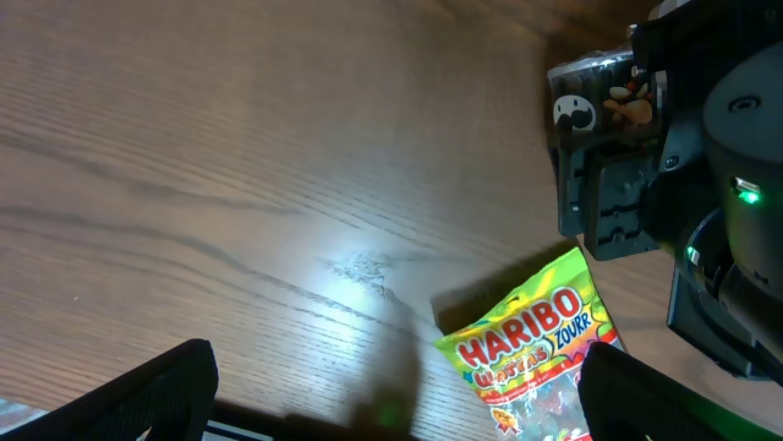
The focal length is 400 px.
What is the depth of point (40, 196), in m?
0.352
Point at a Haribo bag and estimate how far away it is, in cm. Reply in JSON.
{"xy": [515, 354], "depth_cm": 32.5}
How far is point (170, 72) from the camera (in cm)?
32.5
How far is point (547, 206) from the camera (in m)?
0.327
